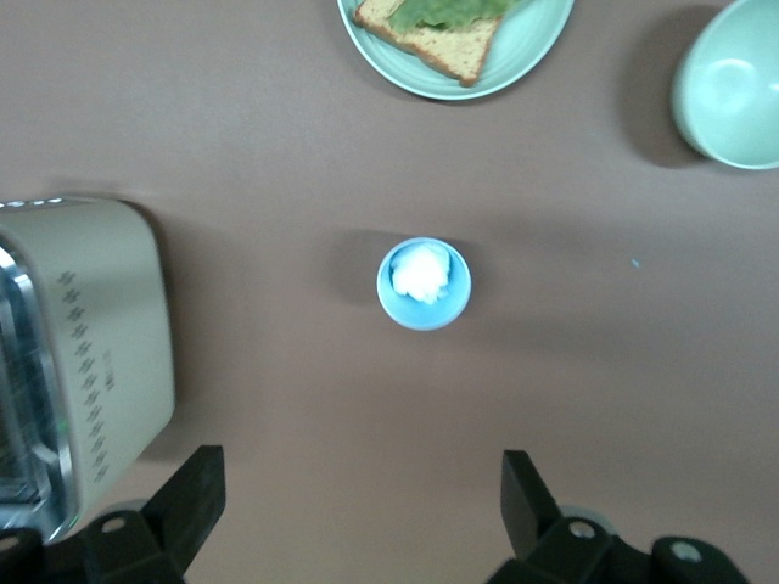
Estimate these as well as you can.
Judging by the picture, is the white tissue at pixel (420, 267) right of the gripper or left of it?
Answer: right
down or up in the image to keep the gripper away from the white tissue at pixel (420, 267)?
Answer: down
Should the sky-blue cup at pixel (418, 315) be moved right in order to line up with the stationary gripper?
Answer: nope
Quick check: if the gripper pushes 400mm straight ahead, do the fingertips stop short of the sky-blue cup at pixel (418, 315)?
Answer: nope
